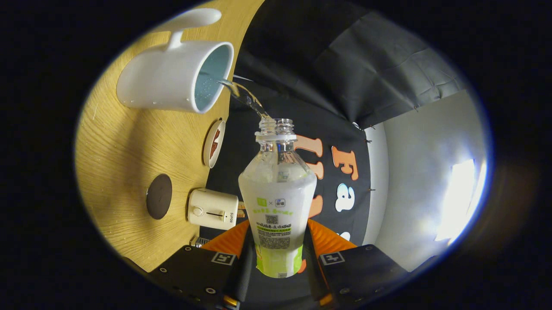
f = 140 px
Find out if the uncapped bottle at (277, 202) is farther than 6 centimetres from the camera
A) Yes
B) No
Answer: A
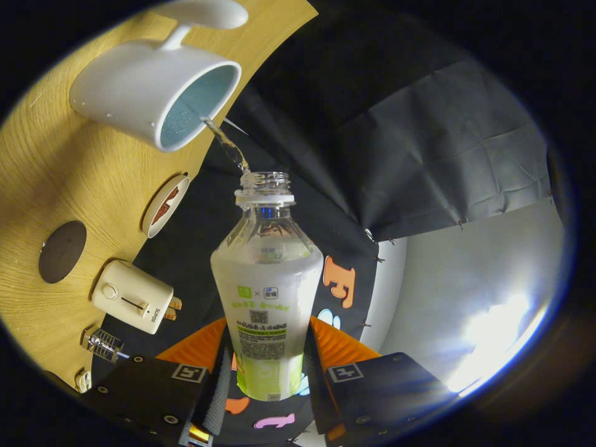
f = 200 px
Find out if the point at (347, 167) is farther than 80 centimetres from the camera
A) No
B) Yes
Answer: B
